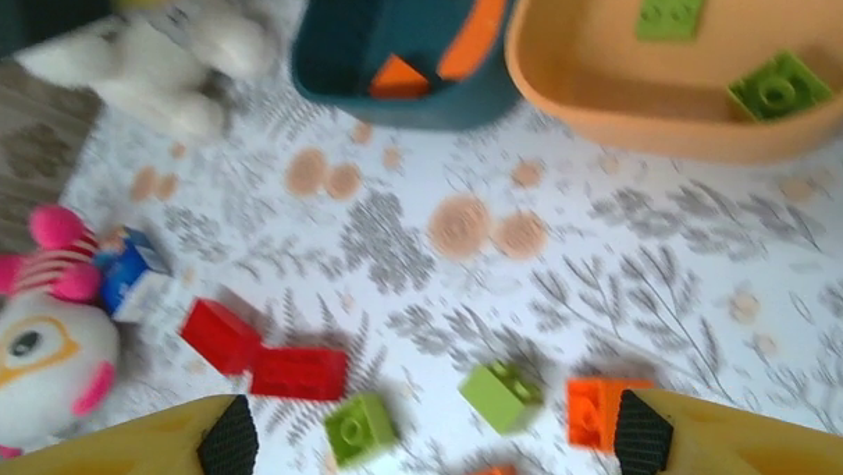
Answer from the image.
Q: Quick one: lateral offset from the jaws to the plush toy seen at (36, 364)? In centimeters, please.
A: 29.4 left
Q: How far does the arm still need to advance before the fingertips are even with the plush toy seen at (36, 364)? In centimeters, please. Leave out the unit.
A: 24.8
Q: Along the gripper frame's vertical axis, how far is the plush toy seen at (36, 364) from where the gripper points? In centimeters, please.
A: 20.3 down
